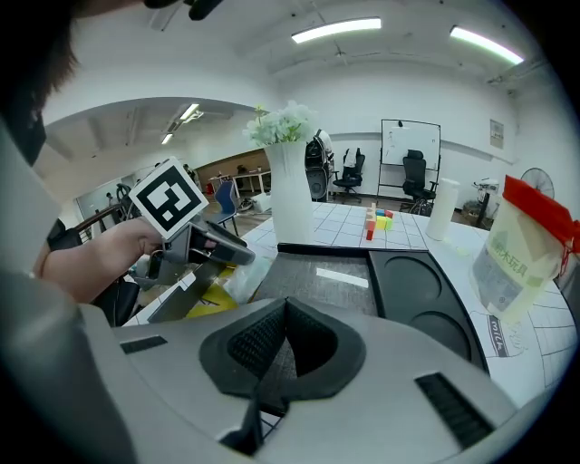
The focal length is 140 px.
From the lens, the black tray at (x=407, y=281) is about 13 centimetres away.
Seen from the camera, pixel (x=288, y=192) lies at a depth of 24 centimetres.
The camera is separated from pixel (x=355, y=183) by 272 centimetres.
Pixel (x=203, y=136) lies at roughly 386 centimetres from the camera.
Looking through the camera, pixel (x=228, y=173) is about 443 centimetres away.
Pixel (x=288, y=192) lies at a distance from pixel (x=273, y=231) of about 22 centimetres.
